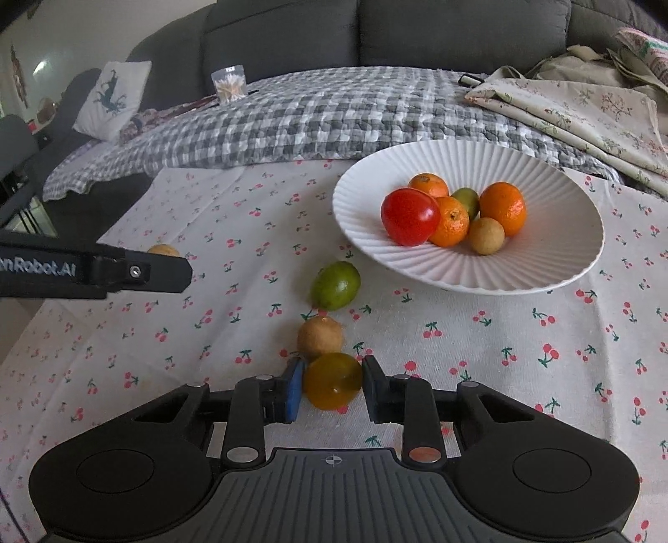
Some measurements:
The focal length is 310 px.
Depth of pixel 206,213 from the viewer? 34.0 centimeters
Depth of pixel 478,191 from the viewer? 25.7 centimeters
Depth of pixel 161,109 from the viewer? 93.7 centimeters
